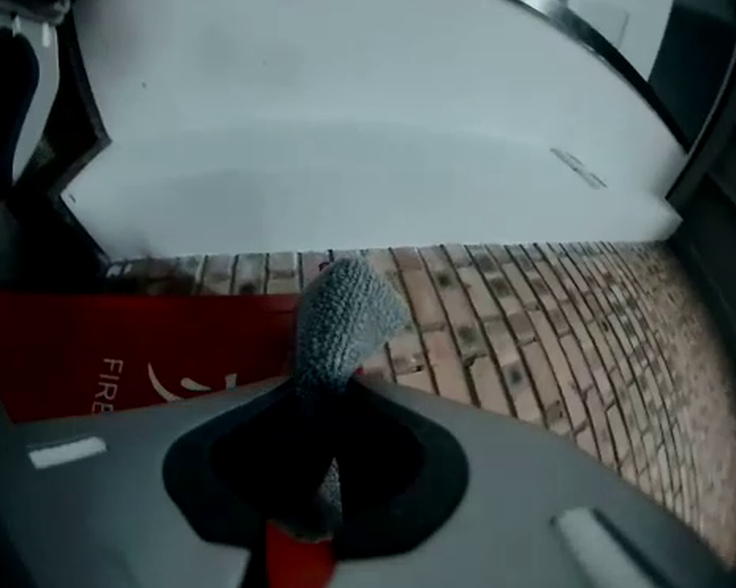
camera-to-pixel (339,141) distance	34 cm
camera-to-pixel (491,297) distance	46 cm
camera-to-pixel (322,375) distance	9 cm
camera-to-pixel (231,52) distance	23 cm
